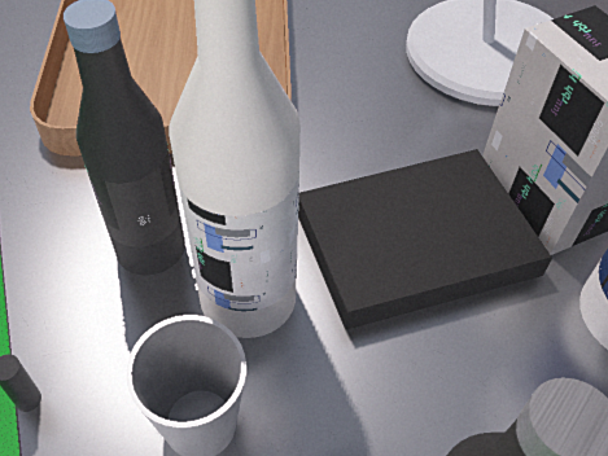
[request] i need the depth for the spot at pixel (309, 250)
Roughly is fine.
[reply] Roughly 22 inches.
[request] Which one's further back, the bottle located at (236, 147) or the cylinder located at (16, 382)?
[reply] The cylinder.
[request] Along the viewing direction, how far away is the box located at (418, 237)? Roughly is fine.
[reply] Roughly 21 inches.
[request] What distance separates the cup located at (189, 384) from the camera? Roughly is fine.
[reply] Roughly 19 inches.
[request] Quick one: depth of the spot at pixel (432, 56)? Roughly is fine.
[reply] Roughly 27 inches.
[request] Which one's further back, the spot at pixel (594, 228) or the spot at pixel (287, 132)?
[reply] The spot at pixel (594, 228).
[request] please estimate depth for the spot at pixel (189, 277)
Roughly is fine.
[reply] Roughly 21 inches.
